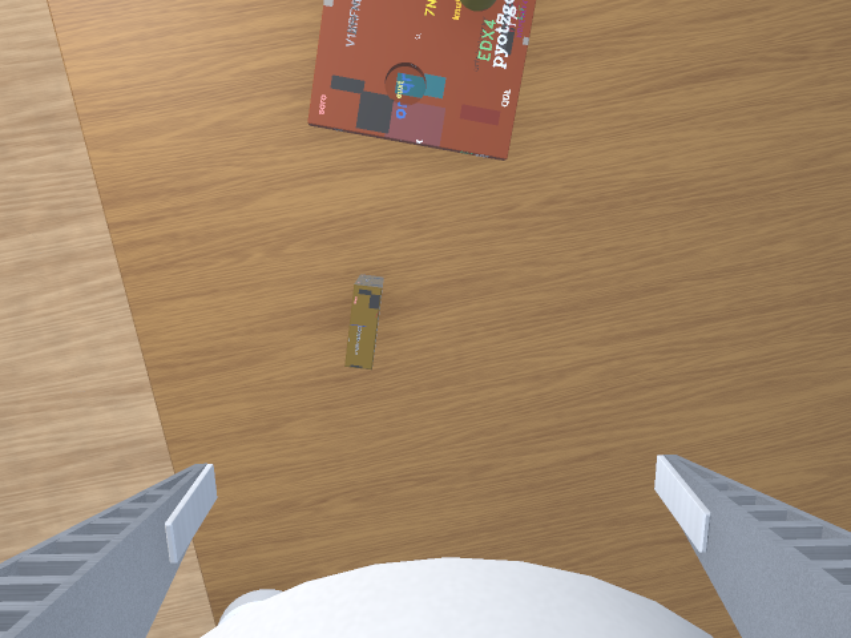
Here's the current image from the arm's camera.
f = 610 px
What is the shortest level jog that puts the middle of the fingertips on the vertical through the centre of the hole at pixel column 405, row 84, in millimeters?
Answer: 165 millimetres
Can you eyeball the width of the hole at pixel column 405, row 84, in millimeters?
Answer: 32 millimetres
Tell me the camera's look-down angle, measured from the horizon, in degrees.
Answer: 81°
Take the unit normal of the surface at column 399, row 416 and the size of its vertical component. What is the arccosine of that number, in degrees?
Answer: 0°
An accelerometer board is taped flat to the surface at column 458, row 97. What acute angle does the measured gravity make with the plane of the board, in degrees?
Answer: 90°
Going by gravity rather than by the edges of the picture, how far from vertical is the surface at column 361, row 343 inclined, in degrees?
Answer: 90°
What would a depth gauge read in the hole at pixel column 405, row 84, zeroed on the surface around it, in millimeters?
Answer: 12 millimetres
